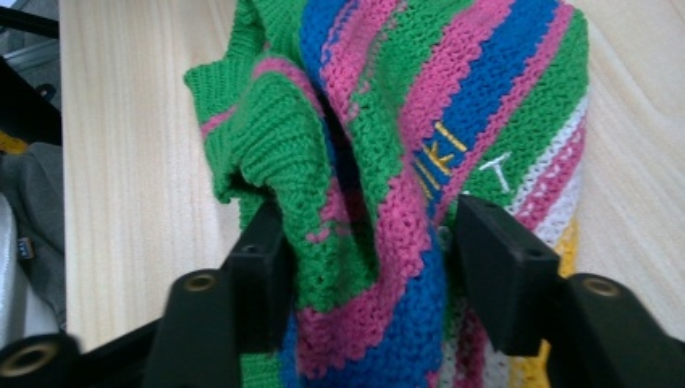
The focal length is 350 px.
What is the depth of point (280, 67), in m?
0.098
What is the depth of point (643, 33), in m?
0.138
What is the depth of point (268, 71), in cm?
9.7
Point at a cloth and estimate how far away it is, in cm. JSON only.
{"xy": [31, 186], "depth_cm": 27.0}
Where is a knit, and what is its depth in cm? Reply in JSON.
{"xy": [382, 105], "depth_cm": 8.9}
